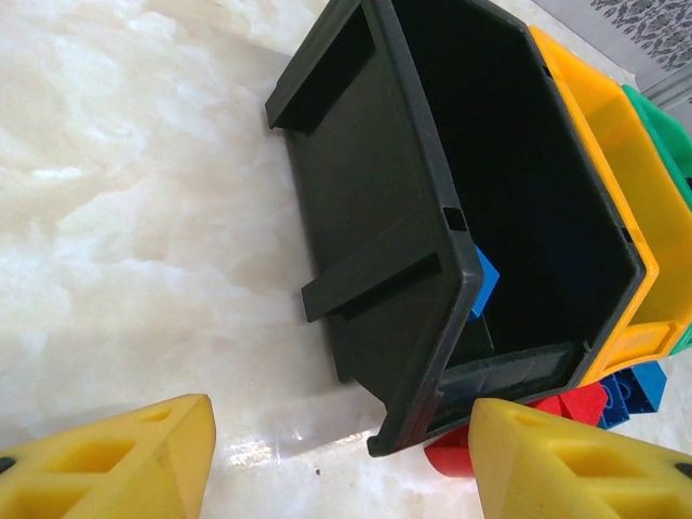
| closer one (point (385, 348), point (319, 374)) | point (385, 348) |
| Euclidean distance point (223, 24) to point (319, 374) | 17.2 centimeters |
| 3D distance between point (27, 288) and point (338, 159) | 11.1 centimeters |
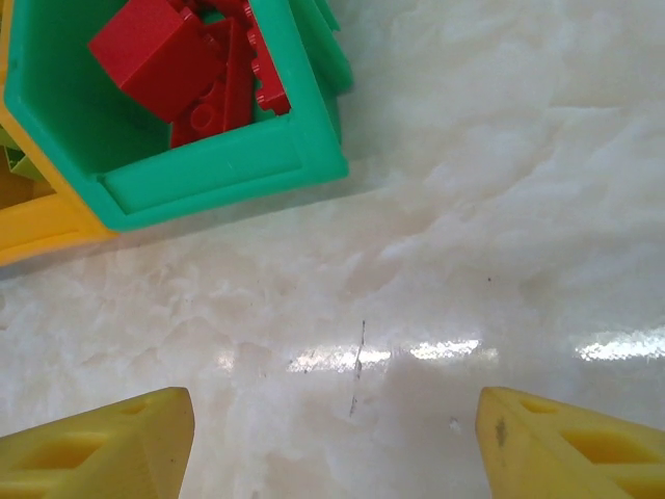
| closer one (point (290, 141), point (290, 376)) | point (290, 141) |
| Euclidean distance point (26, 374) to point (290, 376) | 18.8 centimeters |
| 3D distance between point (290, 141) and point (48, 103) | 10.2 centimeters |
